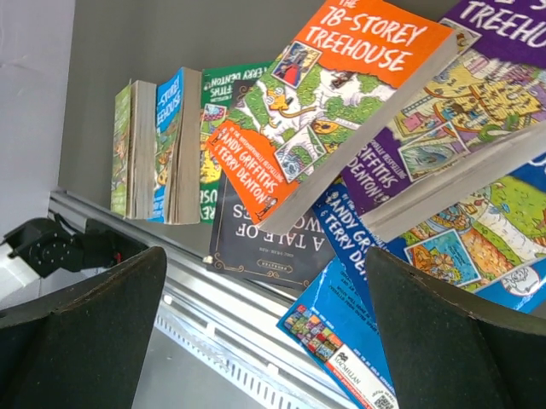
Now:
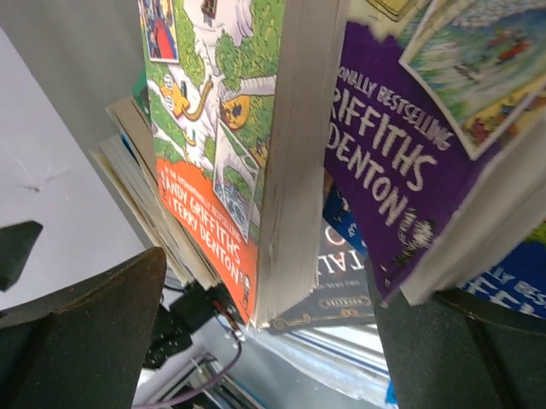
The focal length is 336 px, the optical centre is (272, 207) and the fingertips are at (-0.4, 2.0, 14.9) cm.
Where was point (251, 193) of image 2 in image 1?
[311, 161]
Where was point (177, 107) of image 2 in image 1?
[275, 105]
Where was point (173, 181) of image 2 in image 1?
[233, 138]
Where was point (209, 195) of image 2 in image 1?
[267, 155]
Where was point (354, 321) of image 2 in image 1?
[270, 281]
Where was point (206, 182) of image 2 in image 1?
[269, 148]
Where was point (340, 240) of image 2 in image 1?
[300, 225]
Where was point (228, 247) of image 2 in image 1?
[264, 183]
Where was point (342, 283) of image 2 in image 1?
[282, 252]
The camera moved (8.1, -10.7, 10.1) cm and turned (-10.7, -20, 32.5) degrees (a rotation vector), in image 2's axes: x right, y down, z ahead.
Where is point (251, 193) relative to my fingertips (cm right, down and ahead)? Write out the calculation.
Same point in image 1: (311, 161)
Lens distortion: small
Without the rotation = (311, 161) rotated by (10.7, 20, -32.5) degrees = (383, 38)
Disparity in y = 38 − 193 = -155 px
Pixels from centre = 38 − 207 = -169 px
Depth = (focal length × move down − pixels from centre × move ahead) / disparity = (336 × (-10.7) − (-169) × 10.1) / (-155) = (-3595.2 − (-1706.9)) / (-155) = -1888.3 / (-155) = 12.2 cm
Right of the camera = (x − centre x) × depth / focal length = (251 − 272) × 12.2 / 336 = -0.8 cm
Down from the camera = (y − centre y) × depth / focal length = (193 − 207) × 12.2 / 336 = -0.5 cm
Offset = (right, down, depth) − fingertips = (-0.8, -0.5, 12.2) − (-0.4, 2.0, 14.9) = (-0.4, -2.5, -2.7) cm
If I closed now, would that point be between the fingertips? no
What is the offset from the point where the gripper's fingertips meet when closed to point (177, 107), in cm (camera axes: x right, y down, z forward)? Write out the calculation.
Same point in image 1: (275, 105)
Lens distortion: small
Without the rotation = (275, 105) rotated by (10.7, 20, -32.5) degrees = (313, 11)
Disparity in x = 313 − 177 = 136 px
Pixels from centre = 313 − 272 = 41 px
Depth = (focal length × move right − pixels from centre × move ahead) / disparity = (336 × 8.1 − 41 × 10.1) / 136 = (2721.6 − 414.1) / 136 = 2307.5 / 136 = 17.0 cm
Right of the camera = (x − centre x) × depth / focal length = (177 − 272) × 17.0 / 336 = -4.8 cm
Down from the camera = (y − centre y) × depth / focal length = (107 − 207) × 17.0 / 336 = -5.1 cm
Offset = (right, down, depth) − fingertips = (-4.8, -5.1, 17.0) − (-0.4, 2.0, 14.9) = (-4.4, -7.1, 2.1) cm
If I closed now, would that point be between the fingertips? no
